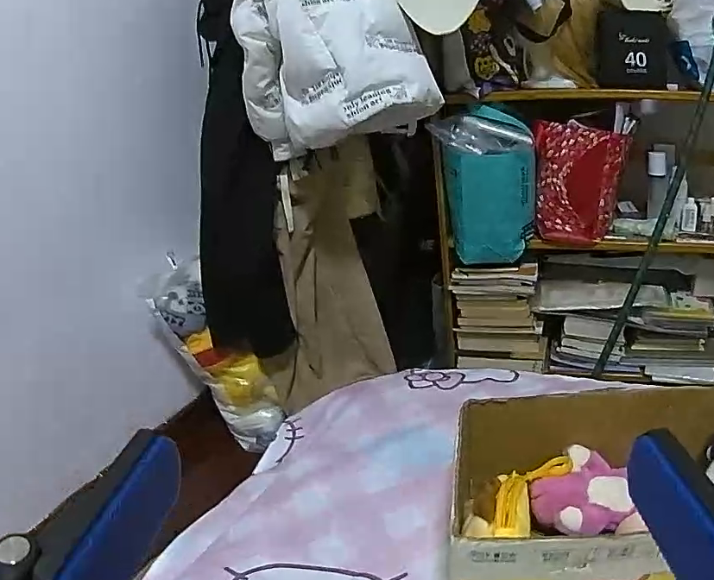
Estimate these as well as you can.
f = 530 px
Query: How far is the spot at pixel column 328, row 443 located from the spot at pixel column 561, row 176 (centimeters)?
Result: 75.4 cm.
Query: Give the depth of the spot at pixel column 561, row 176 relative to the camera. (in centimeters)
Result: 101.8 cm.
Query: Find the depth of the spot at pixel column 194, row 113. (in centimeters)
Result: 122.7 cm.
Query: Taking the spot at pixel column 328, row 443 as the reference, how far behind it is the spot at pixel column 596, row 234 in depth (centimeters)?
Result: 47.4 cm.
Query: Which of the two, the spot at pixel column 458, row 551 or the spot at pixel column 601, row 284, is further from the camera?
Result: The spot at pixel column 601, row 284.
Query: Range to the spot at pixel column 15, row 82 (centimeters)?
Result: 82.6 cm.
